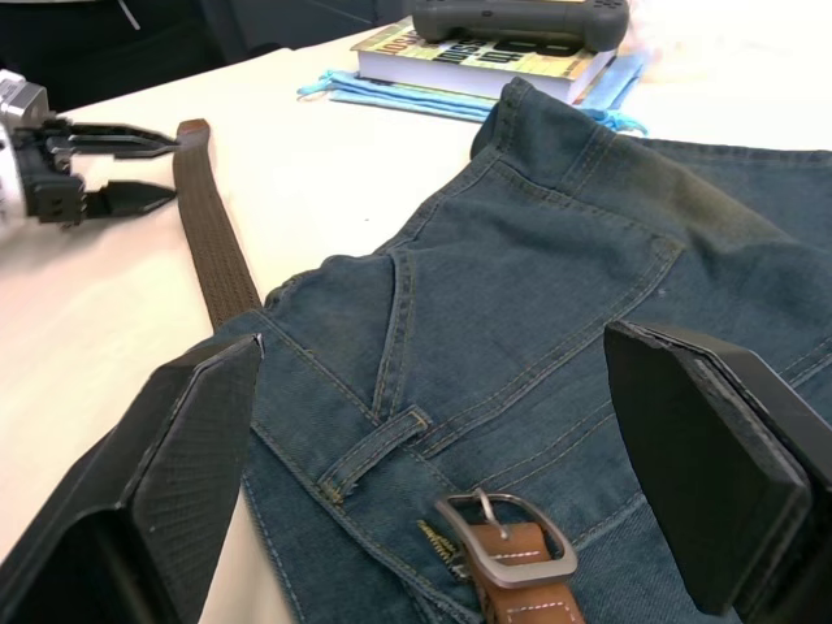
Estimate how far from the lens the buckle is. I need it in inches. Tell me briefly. Maybe 6.6 inches.
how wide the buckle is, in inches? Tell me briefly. My estimate is 1.6 inches.
